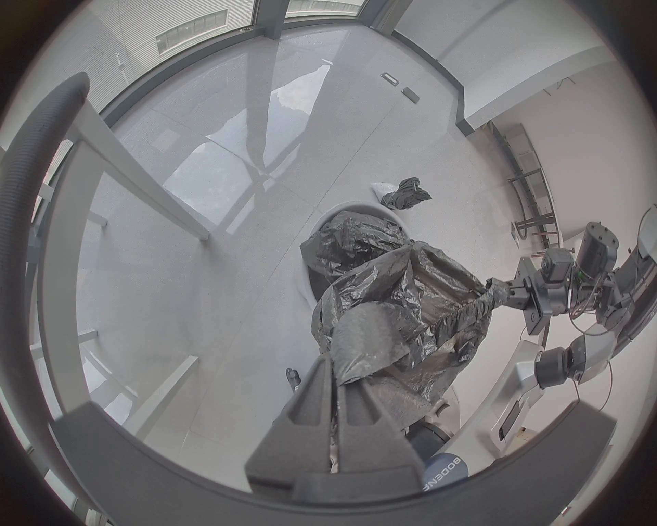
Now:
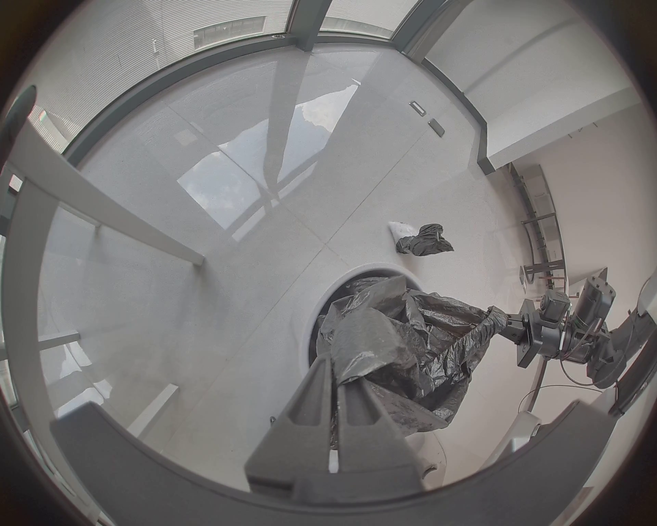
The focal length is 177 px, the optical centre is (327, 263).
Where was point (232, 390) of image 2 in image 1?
[248, 351]
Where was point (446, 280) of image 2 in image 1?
[434, 233]
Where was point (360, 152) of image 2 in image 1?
[337, 125]
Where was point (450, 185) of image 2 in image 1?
[429, 147]
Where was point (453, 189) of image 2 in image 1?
[432, 150]
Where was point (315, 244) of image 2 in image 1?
[306, 208]
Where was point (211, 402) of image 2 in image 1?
[230, 367]
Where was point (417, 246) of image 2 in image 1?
[398, 199]
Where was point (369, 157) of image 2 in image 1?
[346, 128]
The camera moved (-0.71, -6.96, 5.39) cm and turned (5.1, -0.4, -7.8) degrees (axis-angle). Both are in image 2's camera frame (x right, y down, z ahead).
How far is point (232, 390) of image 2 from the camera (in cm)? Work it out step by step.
Same point in image 1: (248, 351)
Lens distortion: too large to triangulate
Depth ~ 33.4 cm
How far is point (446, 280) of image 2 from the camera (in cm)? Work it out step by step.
Same point in image 1: (434, 233)
Lens distortion: too large to triangulate
Depth ~ 61.6 cm
